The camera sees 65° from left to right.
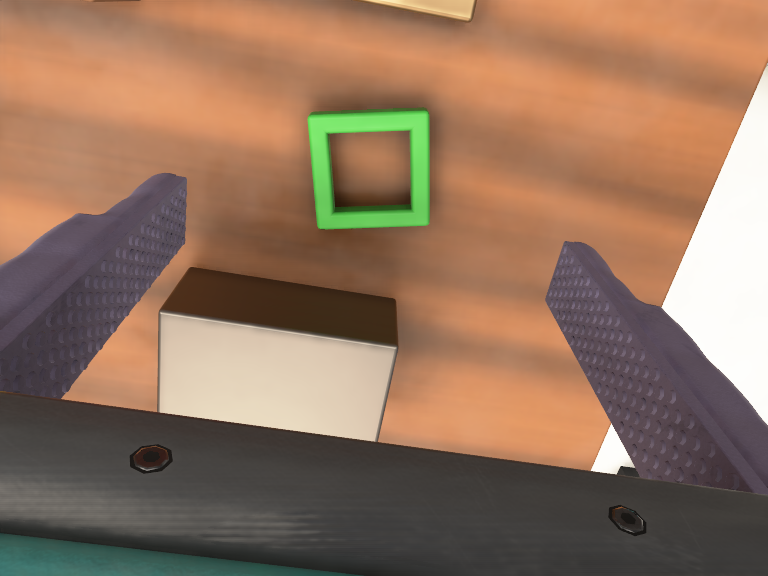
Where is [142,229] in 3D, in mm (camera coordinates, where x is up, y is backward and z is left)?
(16, -160, 65)

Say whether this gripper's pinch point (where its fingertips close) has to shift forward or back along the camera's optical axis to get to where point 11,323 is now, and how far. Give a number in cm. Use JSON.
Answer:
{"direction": "back", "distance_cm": 10.0}

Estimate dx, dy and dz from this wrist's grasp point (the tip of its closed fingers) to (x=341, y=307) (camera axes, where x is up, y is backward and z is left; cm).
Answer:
(-2.5, -6.4, 1.6)

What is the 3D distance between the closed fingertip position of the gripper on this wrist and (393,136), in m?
0.07

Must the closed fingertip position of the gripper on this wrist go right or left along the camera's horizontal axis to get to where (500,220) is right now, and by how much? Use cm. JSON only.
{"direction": "right", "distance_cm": 5.6}

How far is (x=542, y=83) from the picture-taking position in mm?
247

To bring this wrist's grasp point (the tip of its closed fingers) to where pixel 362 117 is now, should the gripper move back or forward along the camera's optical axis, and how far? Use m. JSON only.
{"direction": "forward", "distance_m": 0.035}

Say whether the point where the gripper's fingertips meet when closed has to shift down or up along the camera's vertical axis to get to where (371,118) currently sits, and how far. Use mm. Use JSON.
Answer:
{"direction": "up", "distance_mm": 53}

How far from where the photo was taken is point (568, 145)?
25.8cm

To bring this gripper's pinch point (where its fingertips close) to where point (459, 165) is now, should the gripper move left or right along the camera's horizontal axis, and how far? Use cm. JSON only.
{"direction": "right", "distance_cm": 3.6}

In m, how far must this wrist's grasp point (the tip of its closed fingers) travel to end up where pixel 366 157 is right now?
0.07

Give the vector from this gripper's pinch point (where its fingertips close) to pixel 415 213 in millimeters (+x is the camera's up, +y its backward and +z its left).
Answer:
(16, -54, -17)

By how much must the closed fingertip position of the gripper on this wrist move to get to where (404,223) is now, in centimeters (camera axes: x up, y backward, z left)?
(1.2, -5.5, -1.2)

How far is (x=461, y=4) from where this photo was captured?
221 millimetres

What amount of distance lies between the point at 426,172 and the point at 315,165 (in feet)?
0.15

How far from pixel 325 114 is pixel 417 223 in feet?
0.20

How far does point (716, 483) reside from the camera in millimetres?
112

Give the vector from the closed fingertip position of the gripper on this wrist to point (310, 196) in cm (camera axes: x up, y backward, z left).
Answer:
(2.5, -6.0, 3.0)

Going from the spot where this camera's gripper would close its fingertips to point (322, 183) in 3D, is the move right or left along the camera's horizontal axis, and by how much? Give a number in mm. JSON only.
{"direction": "left", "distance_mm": 23}

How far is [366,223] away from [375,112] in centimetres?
4.8
